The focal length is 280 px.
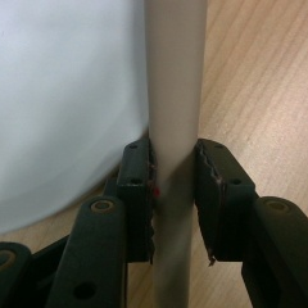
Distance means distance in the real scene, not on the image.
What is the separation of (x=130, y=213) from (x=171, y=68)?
0.042m

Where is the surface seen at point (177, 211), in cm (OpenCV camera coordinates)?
(0.8, 2.0, 9.6)

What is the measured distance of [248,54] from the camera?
12.4cm

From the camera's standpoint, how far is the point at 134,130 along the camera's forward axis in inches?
4.42

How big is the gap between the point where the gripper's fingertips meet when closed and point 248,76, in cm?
5.5

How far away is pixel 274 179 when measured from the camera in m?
0.123

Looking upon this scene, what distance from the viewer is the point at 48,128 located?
0.113 metres

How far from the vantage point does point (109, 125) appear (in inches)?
4.44

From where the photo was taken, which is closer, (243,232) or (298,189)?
(243,232)

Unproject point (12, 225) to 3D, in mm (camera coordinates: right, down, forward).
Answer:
(-57, 29, 111)

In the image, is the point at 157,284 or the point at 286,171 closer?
the point at 157,284

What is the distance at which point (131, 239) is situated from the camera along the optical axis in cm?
7.8

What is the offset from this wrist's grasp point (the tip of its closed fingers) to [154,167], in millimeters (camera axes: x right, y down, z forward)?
(-7, -3, -22)

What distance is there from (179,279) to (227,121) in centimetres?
6.8

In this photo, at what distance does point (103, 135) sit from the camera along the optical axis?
0.113m

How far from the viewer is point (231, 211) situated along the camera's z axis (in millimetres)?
75

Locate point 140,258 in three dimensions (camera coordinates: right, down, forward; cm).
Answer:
(-0.4, 3.0, 8.0)

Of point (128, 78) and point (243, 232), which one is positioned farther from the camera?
point (128, 78)

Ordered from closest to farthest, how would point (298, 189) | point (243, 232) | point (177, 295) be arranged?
point (243, 232), point (177, 295), point (298, 189)

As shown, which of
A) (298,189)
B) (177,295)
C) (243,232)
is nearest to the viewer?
(243,232)

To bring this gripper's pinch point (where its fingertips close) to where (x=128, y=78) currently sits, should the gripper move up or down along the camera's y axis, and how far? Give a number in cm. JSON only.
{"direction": "up", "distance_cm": 3.8}

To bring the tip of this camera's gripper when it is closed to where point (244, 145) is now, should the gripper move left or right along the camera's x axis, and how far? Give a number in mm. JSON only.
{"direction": "right", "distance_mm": 33}

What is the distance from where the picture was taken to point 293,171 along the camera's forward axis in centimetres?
12.3

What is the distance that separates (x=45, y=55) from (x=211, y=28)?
0.073 m

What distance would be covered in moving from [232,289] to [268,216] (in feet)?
0.233

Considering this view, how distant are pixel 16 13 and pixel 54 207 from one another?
82mm

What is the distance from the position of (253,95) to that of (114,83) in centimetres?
6.1
